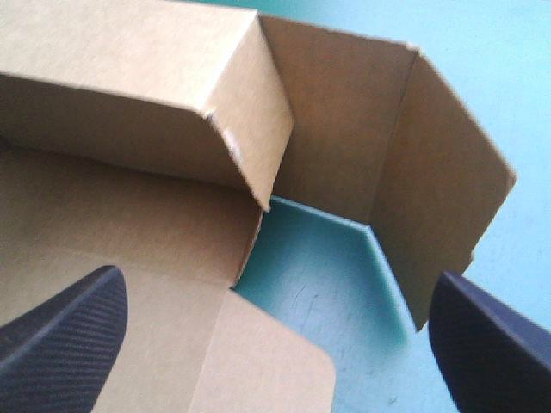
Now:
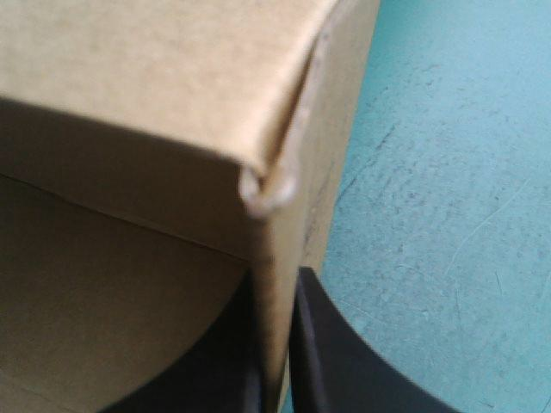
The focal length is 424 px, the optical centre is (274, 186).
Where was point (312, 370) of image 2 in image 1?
on the gripper
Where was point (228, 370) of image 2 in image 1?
on the gripper
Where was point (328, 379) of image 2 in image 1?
on the gripper
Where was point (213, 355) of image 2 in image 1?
on the gripper
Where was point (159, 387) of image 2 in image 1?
on the gripper
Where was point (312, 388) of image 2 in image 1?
on the gripper
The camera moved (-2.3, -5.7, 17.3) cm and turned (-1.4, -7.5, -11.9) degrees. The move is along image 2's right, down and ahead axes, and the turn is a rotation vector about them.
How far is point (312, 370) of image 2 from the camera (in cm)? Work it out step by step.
In image 1: it moves with the camera, so can't triangulate
Estimated depth ≈ 7.2 cm
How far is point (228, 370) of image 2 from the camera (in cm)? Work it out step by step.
In image 1: it moves with the camera, so can't triangulate
Estimated depth ≈ 7.1 cm
